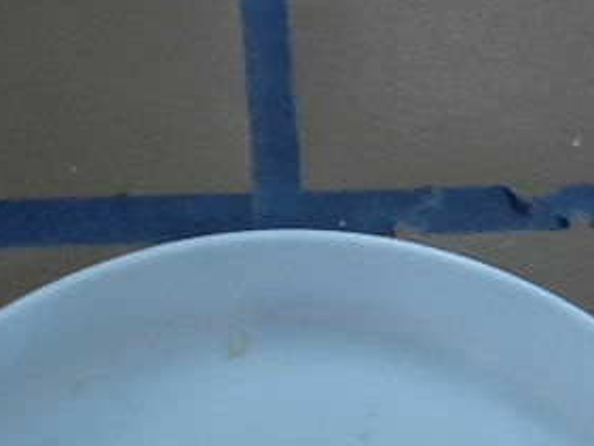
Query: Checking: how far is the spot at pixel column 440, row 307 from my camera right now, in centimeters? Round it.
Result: 18 centimeters
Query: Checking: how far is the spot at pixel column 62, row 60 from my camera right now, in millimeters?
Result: 202 millimeters
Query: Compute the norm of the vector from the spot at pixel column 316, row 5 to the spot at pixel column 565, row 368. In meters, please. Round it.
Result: 0.09 meters
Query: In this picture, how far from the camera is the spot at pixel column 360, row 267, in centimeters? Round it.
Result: 18 centimeters
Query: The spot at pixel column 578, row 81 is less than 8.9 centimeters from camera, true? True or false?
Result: false
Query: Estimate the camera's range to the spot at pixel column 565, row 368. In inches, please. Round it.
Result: 7 inches
